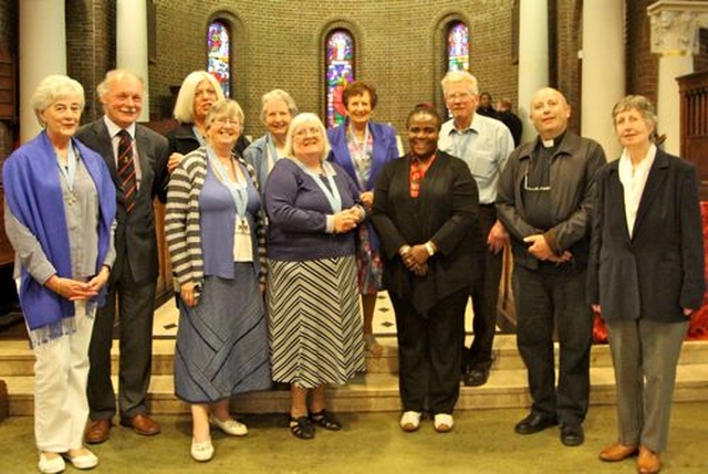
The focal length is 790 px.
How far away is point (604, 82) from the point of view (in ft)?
28.3

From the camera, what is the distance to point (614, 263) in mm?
3369

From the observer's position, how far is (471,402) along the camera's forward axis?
4414 millimetres

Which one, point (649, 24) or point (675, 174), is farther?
point (649, 24)

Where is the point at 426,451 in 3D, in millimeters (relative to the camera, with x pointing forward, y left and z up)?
(3771, -348, -1030)

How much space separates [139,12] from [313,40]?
19.7 ft

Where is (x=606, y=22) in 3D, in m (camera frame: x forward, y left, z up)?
(8.64, -2.78, 2.36)

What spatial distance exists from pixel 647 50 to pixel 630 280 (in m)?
7.04

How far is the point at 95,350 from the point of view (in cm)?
385

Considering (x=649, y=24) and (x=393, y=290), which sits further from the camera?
(x=649, y=24)

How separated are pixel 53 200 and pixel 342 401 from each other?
6.37 feet

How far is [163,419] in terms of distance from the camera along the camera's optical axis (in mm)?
4281

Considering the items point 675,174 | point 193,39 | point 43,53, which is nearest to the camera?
point 675,174

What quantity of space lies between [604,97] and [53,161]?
672cm

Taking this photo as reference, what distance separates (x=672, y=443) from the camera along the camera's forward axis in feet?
12.6

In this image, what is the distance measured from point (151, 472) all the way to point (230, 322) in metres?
0.76

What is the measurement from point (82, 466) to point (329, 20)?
1382 cm

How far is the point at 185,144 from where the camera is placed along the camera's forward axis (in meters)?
4.07

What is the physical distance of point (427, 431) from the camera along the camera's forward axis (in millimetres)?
4027

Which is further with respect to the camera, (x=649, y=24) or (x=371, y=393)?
(x=649, y=24)

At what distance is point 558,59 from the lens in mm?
11656

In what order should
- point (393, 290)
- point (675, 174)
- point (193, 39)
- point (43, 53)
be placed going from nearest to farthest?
point (675, 174) → point (393, 290) → point (43, 53) → point (193, 39)

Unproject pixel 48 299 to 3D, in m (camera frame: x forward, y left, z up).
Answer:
(3.33, 1.30, -0.27)
